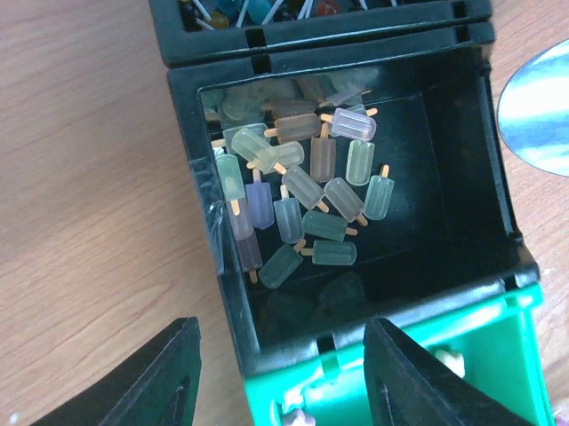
Quick one: depth of point (271,370)?
1) 224 mm
2) 133 mm
Answer:
2
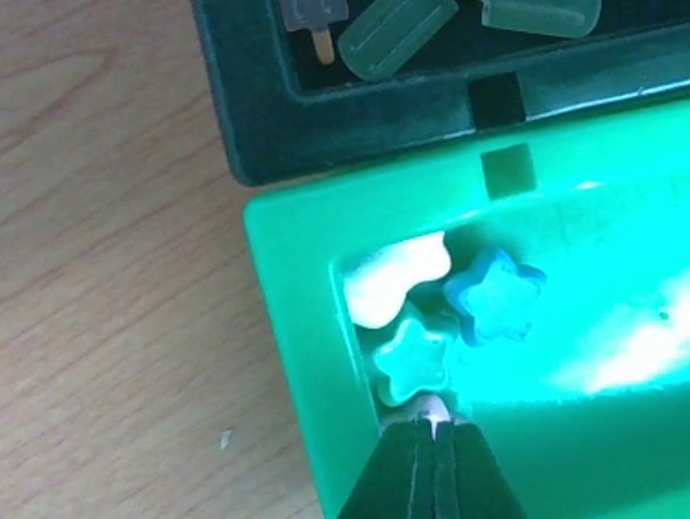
Quick one: depth of point (133,193)?
1) 755 mm
2) 276 mm
3) 167 mm
4) 457 mm
Answer:
3
